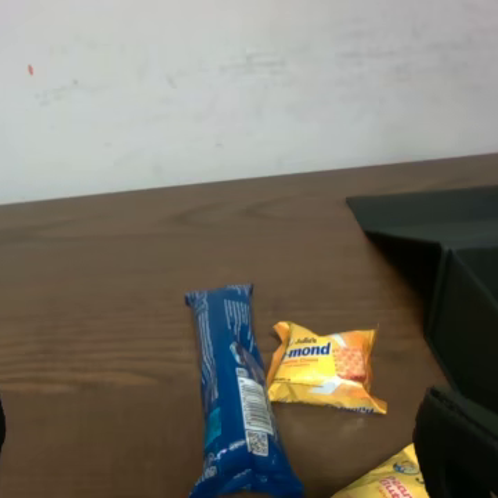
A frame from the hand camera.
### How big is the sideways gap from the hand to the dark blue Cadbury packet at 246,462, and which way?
2.1 cm right, approximately.

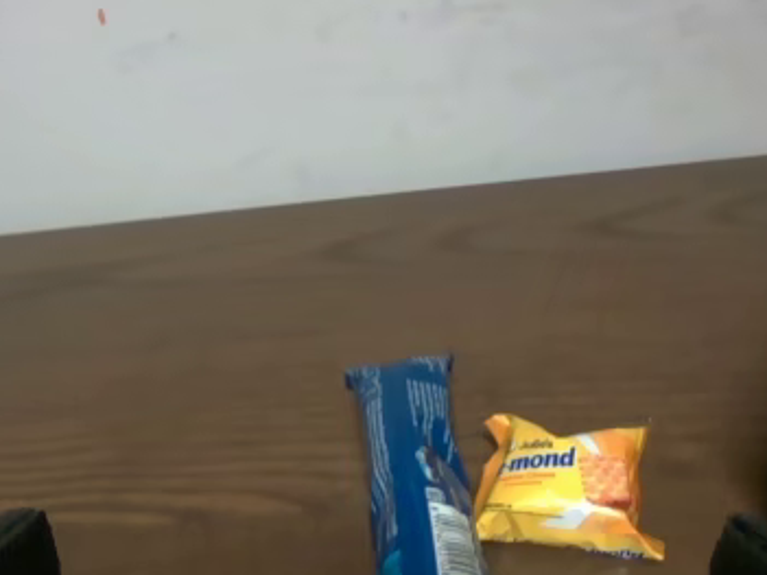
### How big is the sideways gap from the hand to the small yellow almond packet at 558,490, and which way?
7.1 cm right, approximately.

